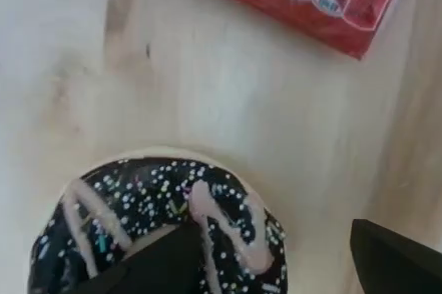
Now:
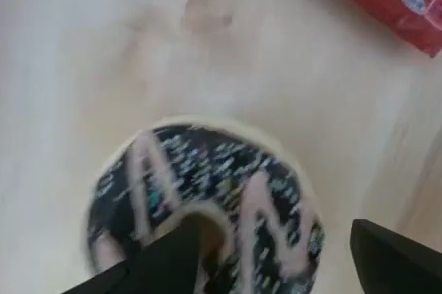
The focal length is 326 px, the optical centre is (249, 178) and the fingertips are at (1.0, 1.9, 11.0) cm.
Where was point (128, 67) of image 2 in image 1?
[56, 118]
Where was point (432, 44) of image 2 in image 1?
[357, 46]
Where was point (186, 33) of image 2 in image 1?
[109, 73]
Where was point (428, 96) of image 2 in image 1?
[367, 97]
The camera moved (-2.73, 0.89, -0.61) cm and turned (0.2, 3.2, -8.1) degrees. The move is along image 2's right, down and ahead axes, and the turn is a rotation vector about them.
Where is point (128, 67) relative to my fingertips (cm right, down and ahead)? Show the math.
In image 1: (56, 118)
Lens distortion: small
Corrected for the turn = (56, 118) rotated by (-0.2, -3.2, 8.1) degrees = (42, 88)
Shift in x = 42 − 128 = -86 px
Pixels from centre = 42 − 249 = -207 px
Depth = (focal length × move right − pixels from centre × move ahead) ÷ shift = (326 × (-2.73) − (-207) × (-0.61)) ÷ (-86) = (-889.98 − 126.27) ÷ (-86) = -1016.25 ÷ (-86) = 11.8 cm
Right of the camera = (x − centre x) × depth ÷ focal length = (128 − 249) × 11.8 ÷ 326 = -4.4 cm
Down from the camera = (y − centre y) × depth ÷ focal length = (67 − 178) × 11.8 ÷ 326 = -4.0 cm
Offset = (right, down, depth) − fingertips = (-4.4, -4.0, 11.8) − (1.0, 1.9, 11.0) = (-5.4, -5.9, 0.8) cm
Would closing now pinch that exact spot? no
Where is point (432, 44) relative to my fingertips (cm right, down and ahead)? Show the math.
In image 1: (357, 46)
Lens distortion: small
Corrected for the turn = (357, 46) rotated by (-0.2, -3.2, 8.1) degrees = (354, 65)
Shift in x = 354 − 432 = -78 px
Pixels from centre = 354 − 249 = 105 px
Depth = (focal length × move right − pixels from centre × move ahead) ÷ shift = (326 × (-2.73) − 105 × (-0.61)) ÷ (-78) = (-889.98 − (-64.05)) ÷ (-78) = -825.93 ÷ (-78) = 10.6 cm
Right of the camera = (x − centre x) × depth ÷ focal length = (432 − 249) × 10.6 ÷ 326 = 6.0 cm
Down from the camera = (y − centre y) × depth ÷ focal length = (44 − 178) × 10.6 ÷ 326 = -4.4 cm
Offset = (right, down, depth) − fingertips = (6.0, -4.4, 10.6) − (1.0, 1.9, 11.0) = (5.0, -6.3, -0.4) cm
Would closing now pinch that exact spot? no
